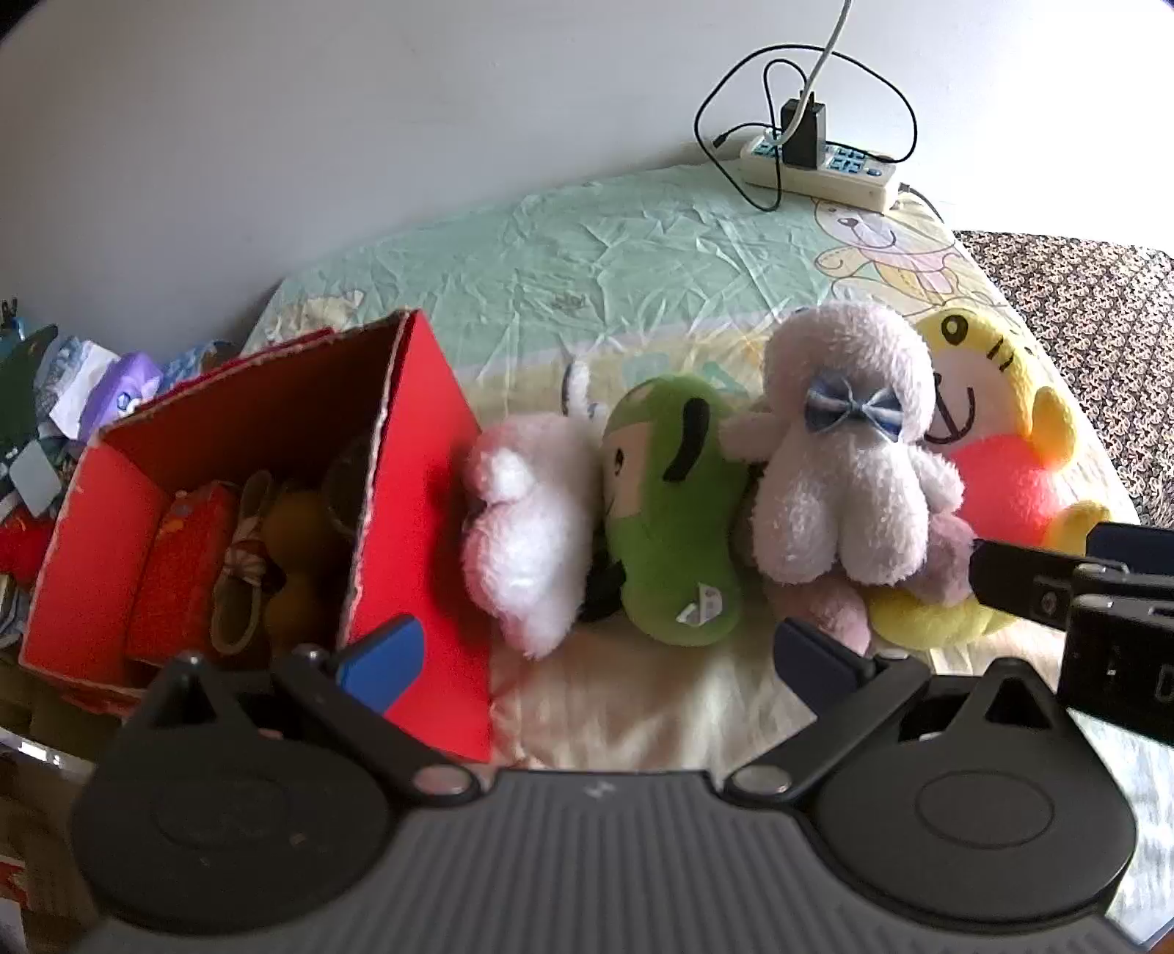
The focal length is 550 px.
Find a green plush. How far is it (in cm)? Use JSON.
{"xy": [670, 488], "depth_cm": 23.3}
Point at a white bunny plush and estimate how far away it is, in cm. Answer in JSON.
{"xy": [850, 488], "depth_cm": 18.4}
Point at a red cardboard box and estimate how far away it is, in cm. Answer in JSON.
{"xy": [283, 409], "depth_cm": 28.2}
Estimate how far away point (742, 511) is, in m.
0.237
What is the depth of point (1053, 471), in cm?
19.1
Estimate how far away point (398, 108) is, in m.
0.455
